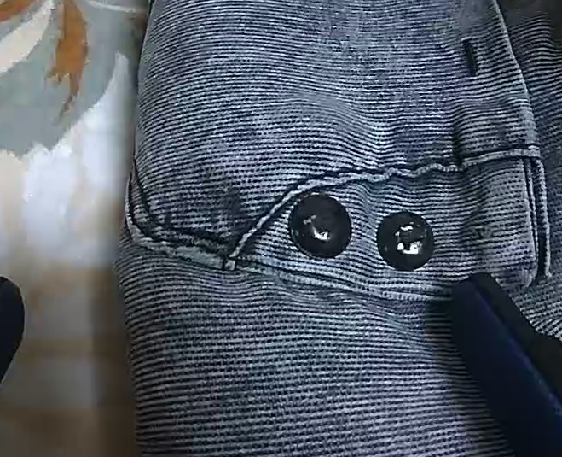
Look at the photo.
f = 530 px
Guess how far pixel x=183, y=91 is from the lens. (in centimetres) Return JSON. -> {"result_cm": 12}
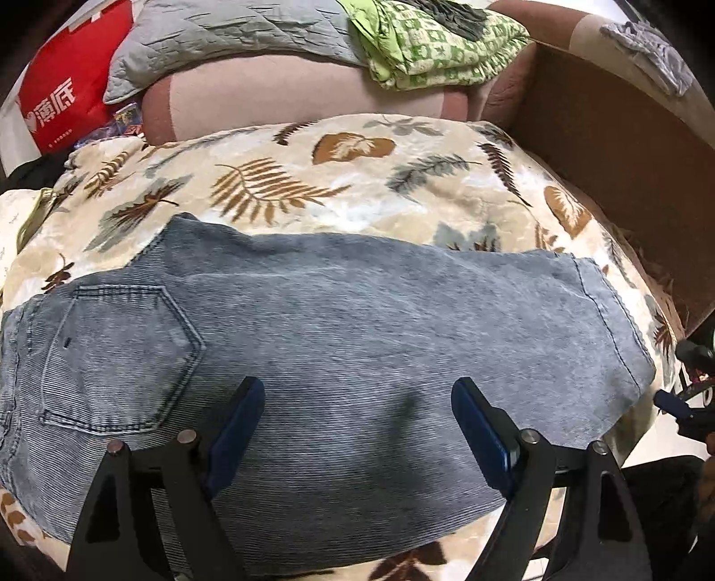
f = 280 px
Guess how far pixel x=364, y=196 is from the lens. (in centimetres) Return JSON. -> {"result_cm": 26}
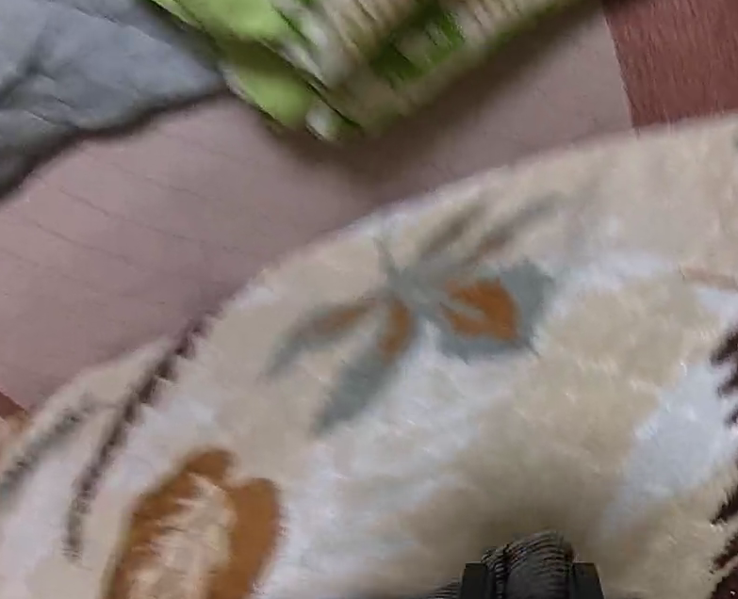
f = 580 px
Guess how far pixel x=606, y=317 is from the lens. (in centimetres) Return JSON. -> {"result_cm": 22}
